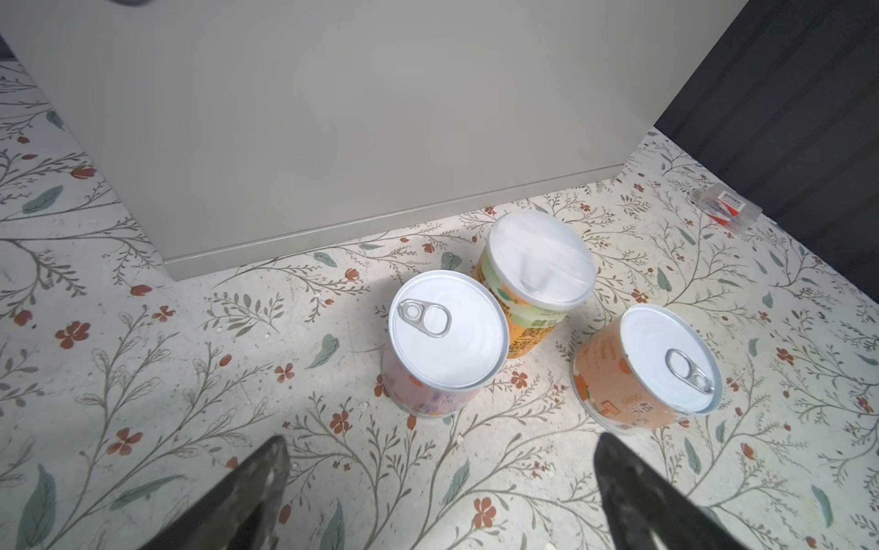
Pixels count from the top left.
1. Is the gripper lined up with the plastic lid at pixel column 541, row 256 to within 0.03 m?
no
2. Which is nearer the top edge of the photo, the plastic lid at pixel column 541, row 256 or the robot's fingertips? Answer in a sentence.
The plastic lid at pixel column 541, row 256 is closer to the top edge than the robot's fingertips.
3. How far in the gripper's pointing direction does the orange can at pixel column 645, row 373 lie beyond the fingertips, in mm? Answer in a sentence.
The axial distance from the jaws to the orange can at pixel column 645, row 373 is 89 mm.
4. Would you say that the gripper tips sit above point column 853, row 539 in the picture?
Yes.
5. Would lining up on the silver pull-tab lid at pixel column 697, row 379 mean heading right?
yes
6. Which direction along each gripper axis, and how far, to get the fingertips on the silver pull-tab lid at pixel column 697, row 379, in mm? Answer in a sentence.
The TCP reaches the silver pull-tab lid at pixel column 697, row 379 after a tool-frame translation of 176 mm to the right, 64 mm down and 93 mm forward.
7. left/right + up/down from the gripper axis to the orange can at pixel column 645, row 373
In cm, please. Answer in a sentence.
The alignment correction needed for the orange can at pixel column 645, row 373 in the end effector's frame is 13.5 cm to the right and 5.4 cm down.
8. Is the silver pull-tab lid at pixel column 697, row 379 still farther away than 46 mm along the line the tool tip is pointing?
yes
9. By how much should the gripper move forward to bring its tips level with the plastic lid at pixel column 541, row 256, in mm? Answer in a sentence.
The approach-axis offset between the TCP and the plastic lid at pixel column 541, row 256 is 119 mm.
